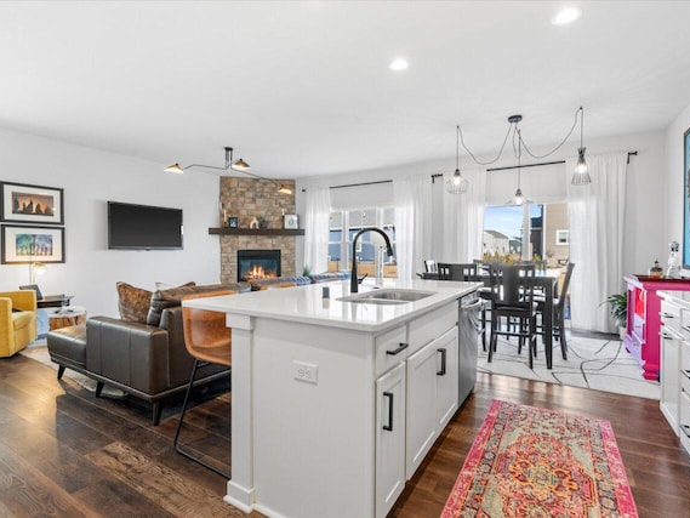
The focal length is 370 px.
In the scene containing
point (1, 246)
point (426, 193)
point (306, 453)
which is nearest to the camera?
point (306, 453)

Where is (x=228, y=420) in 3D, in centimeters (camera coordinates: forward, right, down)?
(256, -80, 111)

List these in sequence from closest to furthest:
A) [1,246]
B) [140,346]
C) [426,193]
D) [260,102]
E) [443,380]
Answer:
[443,380] < [140,346] < [260,102] < [1,246] < [426,193]

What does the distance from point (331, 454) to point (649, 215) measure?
533 cm

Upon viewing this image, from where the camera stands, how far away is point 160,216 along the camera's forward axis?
649 centimetres

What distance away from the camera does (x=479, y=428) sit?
2.39 m

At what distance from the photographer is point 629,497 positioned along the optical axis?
1.68 metres

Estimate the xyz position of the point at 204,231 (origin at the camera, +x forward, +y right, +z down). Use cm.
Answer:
(724, -273, -54)

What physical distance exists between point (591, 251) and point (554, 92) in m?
2.51

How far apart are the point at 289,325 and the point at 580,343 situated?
432 cm

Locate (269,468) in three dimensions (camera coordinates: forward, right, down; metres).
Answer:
(1.64, -0.33, 0.93)

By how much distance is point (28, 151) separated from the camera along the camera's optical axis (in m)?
5.07

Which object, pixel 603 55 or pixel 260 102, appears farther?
pixel 260 102

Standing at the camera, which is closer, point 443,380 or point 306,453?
point 306,453

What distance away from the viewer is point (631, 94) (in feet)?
11.5

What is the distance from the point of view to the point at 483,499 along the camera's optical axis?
1.70m

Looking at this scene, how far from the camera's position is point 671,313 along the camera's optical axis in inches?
90.7

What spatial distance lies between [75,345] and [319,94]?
122 inches

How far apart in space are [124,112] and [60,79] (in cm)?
78

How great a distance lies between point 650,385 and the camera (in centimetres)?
308

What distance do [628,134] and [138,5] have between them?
5.57 m

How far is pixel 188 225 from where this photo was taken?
6.99 meters
